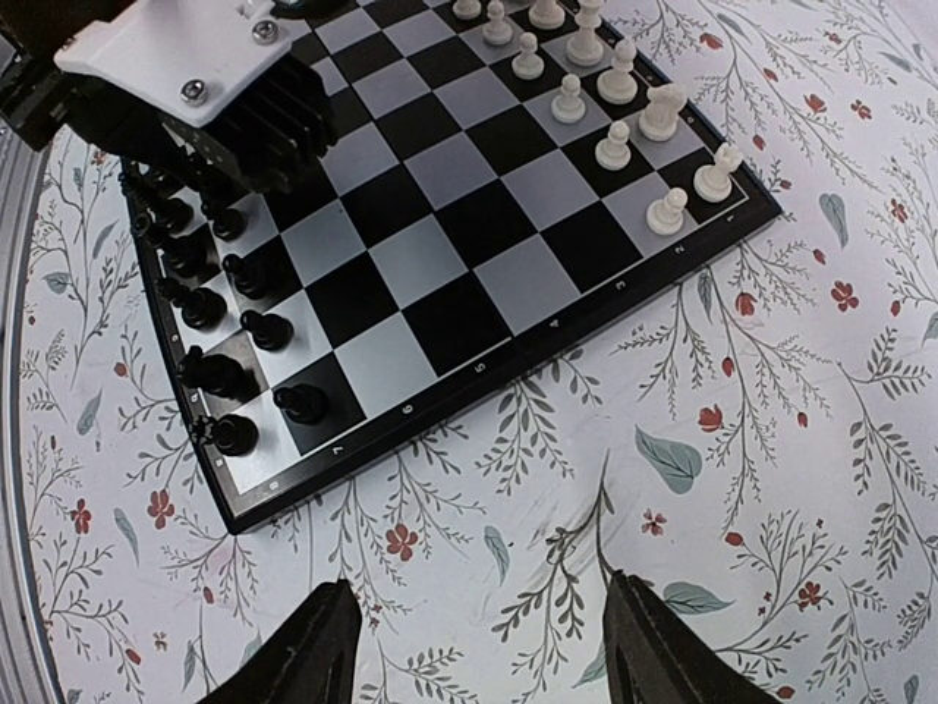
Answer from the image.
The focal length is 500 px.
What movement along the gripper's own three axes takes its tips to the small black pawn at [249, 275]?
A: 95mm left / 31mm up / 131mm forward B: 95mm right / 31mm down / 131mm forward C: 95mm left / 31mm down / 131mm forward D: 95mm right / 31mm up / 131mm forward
A
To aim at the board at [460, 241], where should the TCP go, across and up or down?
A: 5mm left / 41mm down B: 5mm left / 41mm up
B
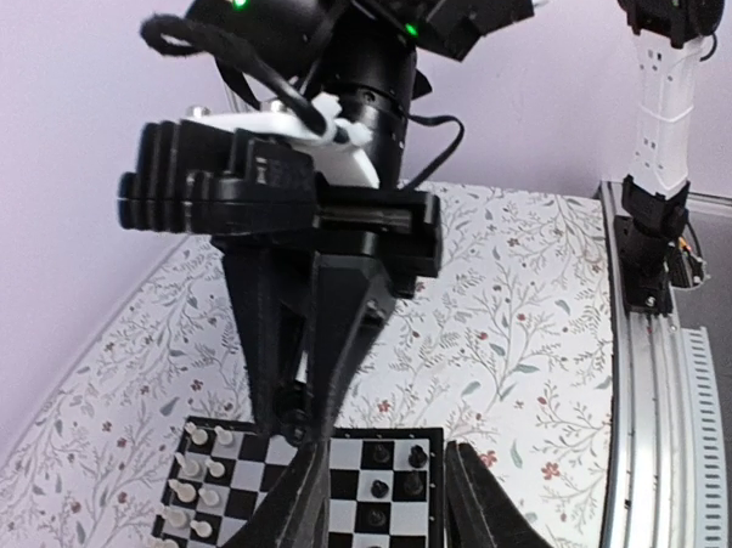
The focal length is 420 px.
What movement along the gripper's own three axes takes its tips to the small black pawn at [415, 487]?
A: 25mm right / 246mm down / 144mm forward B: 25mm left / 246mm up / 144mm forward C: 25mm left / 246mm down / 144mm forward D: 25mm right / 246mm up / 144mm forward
A
